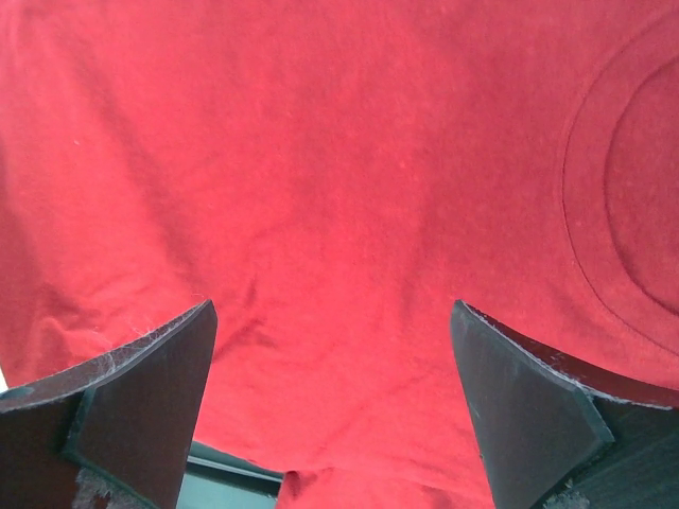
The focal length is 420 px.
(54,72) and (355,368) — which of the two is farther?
(54,72)

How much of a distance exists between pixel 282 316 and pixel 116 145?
7.85 inches

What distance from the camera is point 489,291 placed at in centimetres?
25.0

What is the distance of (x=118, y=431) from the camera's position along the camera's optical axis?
83 mm

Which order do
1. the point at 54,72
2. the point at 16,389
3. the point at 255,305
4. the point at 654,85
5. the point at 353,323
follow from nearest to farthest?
the point at 16,389
the point at 654,85
the point at 353,323
the point at 255,305
the point at 54,72

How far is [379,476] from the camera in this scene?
30.4 cm

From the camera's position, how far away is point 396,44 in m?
0.243

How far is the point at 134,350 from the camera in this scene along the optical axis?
100mm

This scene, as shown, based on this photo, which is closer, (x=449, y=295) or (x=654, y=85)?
(x=654, y=85)

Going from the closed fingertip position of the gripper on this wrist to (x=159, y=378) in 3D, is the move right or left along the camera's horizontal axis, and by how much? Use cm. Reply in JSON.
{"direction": "left", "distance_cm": 4.2}

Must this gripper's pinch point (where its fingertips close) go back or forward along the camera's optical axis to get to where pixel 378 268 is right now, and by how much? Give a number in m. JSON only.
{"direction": "forward", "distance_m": 0.125}

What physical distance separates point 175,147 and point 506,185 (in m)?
0.240

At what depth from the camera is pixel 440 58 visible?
9.28 inches

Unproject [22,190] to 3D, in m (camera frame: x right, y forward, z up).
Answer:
(-0.304, 0.396, 0.063)

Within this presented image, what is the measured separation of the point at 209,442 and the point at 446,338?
0.236 metres

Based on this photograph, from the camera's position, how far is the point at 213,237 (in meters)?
0.320

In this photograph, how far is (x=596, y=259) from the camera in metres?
0.225

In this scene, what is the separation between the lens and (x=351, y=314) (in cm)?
28.8

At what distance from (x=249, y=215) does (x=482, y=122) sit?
169 mm

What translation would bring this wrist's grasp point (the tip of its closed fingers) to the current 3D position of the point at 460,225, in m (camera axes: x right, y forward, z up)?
(0.076, 0.100, 0.039)

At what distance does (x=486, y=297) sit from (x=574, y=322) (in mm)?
50

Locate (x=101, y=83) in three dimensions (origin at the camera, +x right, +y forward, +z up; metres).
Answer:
(-0.192, 0.334, 0.140)

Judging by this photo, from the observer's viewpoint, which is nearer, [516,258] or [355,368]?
[516,258]

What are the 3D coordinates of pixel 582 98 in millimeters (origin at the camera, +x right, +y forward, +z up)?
(128, 214, 82)

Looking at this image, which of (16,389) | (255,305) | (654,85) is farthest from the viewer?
(255,305)

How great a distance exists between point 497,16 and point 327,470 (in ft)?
1.071

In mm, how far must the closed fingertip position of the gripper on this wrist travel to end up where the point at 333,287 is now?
140
